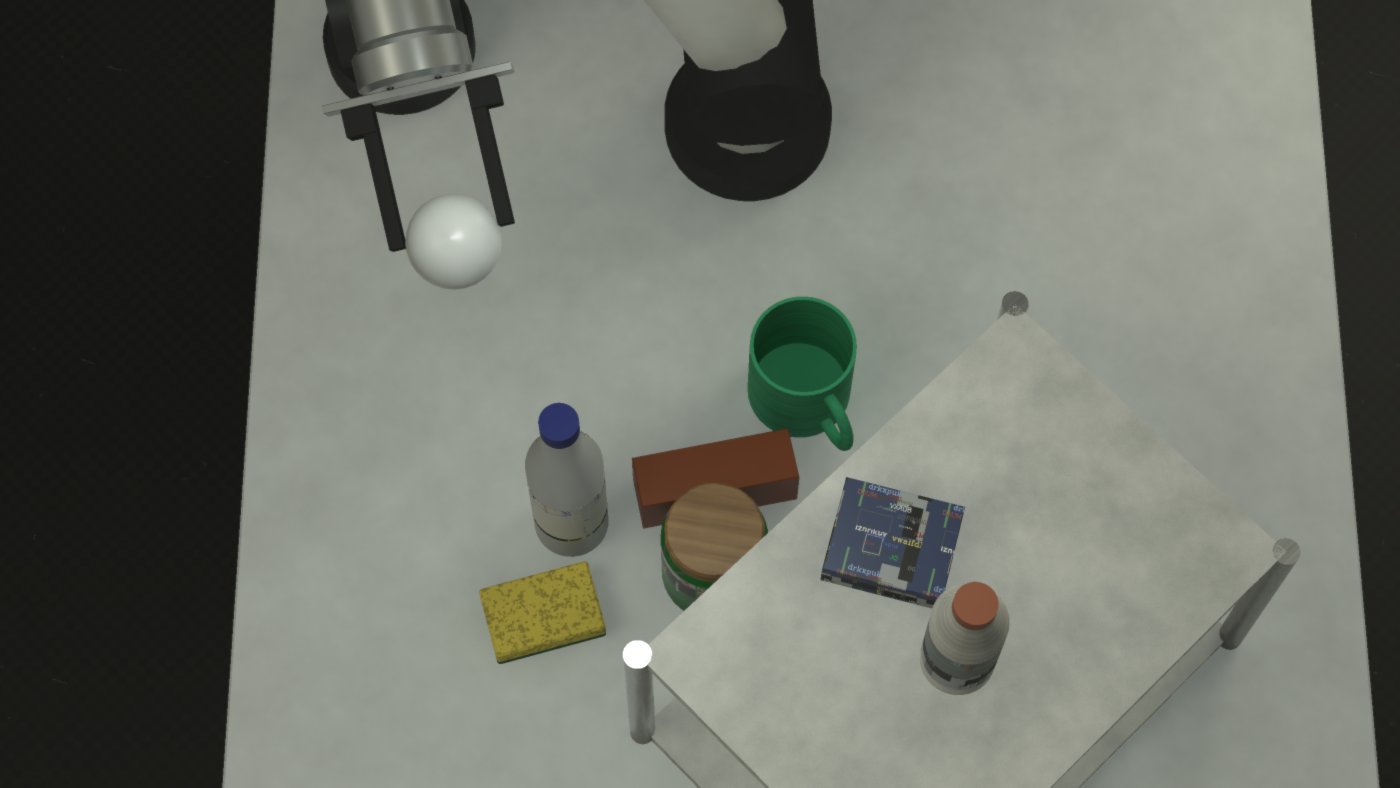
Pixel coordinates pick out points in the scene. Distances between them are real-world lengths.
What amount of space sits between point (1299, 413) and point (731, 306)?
47.7 cm

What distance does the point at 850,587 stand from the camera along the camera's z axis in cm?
195.8

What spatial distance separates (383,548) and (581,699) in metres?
0.20

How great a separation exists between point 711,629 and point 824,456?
32.3 cm

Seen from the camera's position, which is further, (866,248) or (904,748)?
(866,248)

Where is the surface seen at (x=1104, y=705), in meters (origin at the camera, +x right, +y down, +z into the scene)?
(0.285, 0.220, 1.929)

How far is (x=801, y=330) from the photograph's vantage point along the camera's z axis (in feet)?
7.35

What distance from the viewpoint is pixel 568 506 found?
2.09m

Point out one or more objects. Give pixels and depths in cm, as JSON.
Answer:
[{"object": "mug", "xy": [803, 369], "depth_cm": 225.8}]

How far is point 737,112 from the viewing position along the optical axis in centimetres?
218.3

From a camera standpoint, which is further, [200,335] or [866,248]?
[200,335]

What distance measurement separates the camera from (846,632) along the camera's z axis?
1.95m

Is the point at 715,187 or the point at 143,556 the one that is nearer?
the point at 715,187

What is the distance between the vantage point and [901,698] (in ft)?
6.33

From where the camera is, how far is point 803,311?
2.20 metres

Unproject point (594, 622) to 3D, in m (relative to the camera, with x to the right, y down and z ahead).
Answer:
(-0.083, 0.180, 2.158)

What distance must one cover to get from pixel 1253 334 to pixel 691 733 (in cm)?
58.0

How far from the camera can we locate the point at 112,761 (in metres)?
2.87
